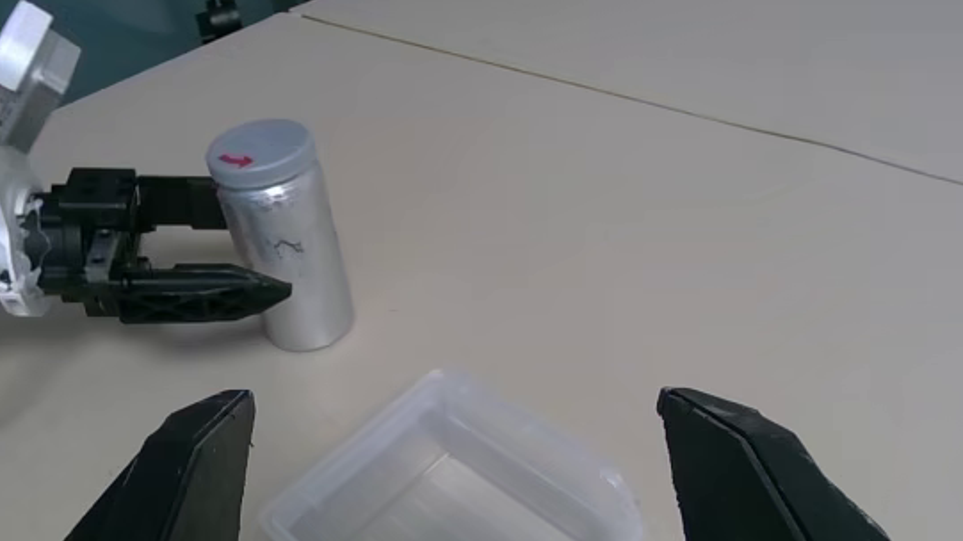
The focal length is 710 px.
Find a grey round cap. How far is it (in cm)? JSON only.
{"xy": [262, 152], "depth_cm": 33.4}
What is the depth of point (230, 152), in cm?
33.6
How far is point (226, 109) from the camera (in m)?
0.65
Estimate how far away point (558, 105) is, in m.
0.56
